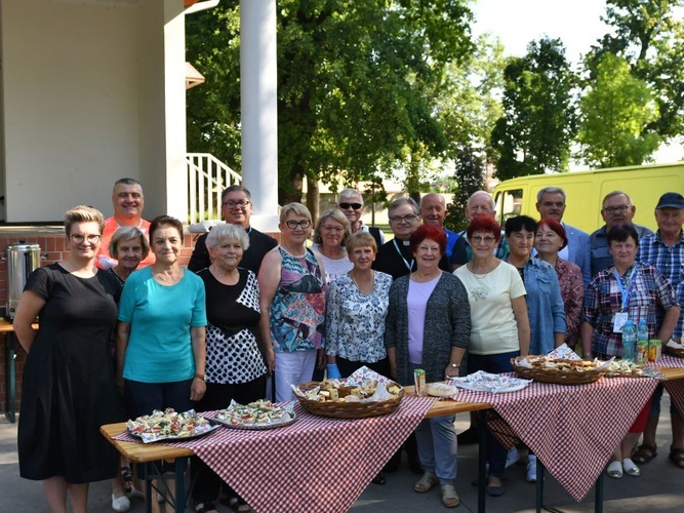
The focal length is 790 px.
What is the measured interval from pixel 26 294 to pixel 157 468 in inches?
43.4

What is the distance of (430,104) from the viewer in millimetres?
35108

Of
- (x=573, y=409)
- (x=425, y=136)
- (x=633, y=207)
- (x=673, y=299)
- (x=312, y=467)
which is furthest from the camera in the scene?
(x=425, y=136)

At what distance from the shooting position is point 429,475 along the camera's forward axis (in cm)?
515

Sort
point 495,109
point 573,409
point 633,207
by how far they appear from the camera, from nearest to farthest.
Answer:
1. point 573,409
2. point 633,207
3. point 495,109

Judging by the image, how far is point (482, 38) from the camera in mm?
43713

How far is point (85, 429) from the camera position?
4083mm

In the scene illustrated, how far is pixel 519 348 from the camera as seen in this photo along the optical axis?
504 centimetres

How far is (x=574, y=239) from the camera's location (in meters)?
6.33

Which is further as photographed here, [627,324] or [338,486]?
[627,324]

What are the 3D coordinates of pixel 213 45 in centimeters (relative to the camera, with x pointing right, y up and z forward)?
(-284, 468, 1755)

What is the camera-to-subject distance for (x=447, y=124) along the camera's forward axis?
123 ft

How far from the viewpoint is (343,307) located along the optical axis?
4.97 meters

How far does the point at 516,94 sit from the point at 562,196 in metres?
22.0

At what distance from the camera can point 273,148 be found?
8.09 meters

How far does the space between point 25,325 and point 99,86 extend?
6.86 metres

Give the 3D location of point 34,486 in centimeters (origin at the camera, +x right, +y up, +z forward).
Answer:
(-202, -151, 519)

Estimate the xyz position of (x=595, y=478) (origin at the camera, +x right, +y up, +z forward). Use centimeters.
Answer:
(142, -124, 444)

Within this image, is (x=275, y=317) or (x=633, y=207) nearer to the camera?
(x=275, y=317)

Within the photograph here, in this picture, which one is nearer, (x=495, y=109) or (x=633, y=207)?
(x=633, y=207)

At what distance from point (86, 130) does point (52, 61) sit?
0.95m

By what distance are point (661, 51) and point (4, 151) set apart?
98.4 feet

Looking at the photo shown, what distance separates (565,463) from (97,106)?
7963 mm
